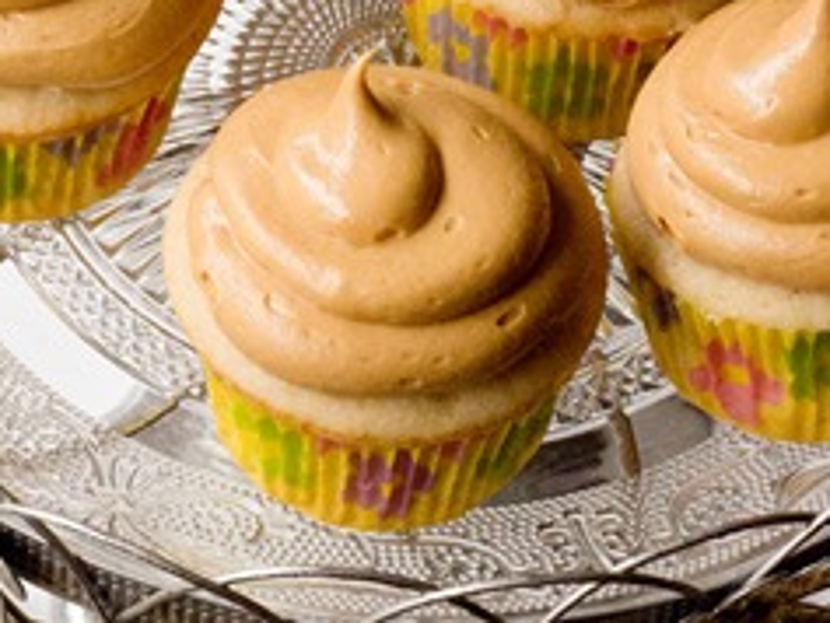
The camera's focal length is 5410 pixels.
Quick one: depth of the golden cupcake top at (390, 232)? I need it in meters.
around 0.874m
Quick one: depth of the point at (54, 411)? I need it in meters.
around 0.936m
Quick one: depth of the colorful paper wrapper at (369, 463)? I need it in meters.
around 0.902m
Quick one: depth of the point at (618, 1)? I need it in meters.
around 0.925m
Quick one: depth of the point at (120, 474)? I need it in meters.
around 0.929m
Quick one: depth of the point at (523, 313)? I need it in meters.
around 0.877m
